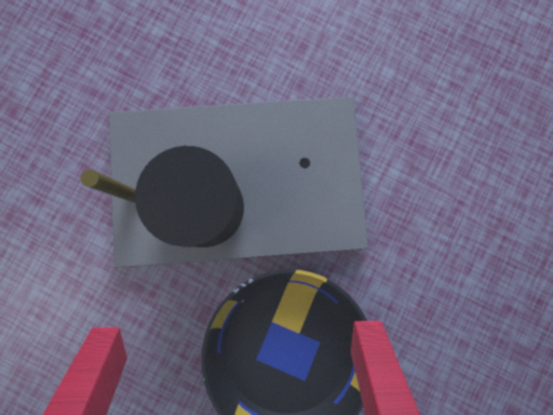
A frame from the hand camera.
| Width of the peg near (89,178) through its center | 0.007 m |
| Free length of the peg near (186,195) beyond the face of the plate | 0.048 m |
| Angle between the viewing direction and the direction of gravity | 6 degrees |
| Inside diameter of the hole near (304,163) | 0.006 m |
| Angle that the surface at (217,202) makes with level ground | 0 degrees |
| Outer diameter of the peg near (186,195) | 0.041 m |
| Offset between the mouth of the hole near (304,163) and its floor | 0.006 m |
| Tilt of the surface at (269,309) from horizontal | 0 degrees |
